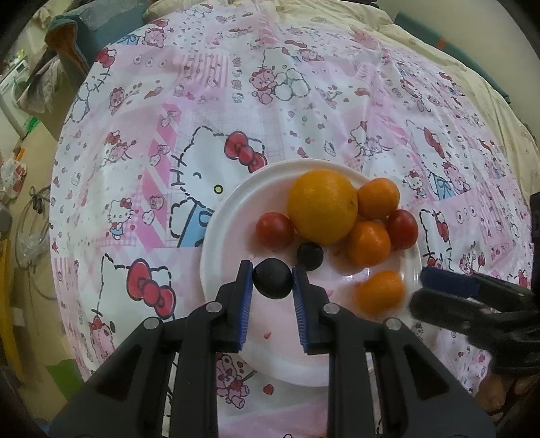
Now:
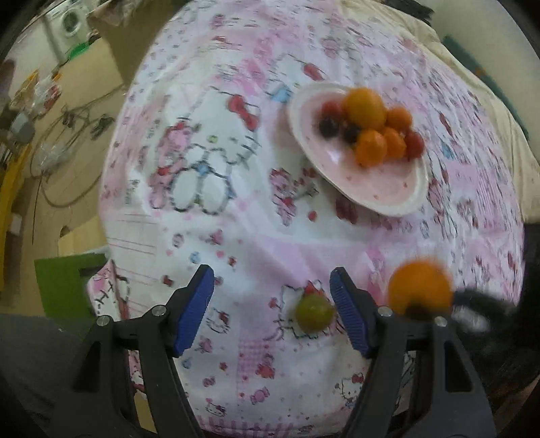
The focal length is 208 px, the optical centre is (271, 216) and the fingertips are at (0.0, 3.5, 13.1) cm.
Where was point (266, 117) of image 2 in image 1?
[179, 283]
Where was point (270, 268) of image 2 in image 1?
out of view
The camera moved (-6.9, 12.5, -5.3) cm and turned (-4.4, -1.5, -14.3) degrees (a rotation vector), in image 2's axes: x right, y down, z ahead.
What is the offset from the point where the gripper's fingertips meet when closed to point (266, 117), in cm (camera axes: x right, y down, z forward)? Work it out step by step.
In image 1: (179, 283)
Lens distortion: too large to triangulate
Depth by eye ≈ 20.0 cm
Right of the camera ≈ -0.5 cm
Down from the camera ≈ -10.4 cm
Offset = (right, down, depth) − fingertips = (-0.5, -10.4, 20.0) − (0.0, 3.5, 13.1) = (-0.5, -13.9, 6.9) cm
Between the fingers? no
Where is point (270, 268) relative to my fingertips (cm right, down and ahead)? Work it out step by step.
In image 1: out of view, so can't triangulate
Depth by eye ≈ 15.6 cm
Right of the camera = (x − centre x) × depth / focal length = (270 − 271) × 15.6 / 208 = -0.1 cm
Down from the camera = (y − centre y) × depth / focal length = (268 − 216) × 15.6 / 208 = 3.9 cm
Offset = (right, down, depth) − fingertips = (-0.1, 3.9, 15.6) − (0.0, 3.5, 13.1) = (-0.1, 0.4, 2.5) cm
Between the fingers? no
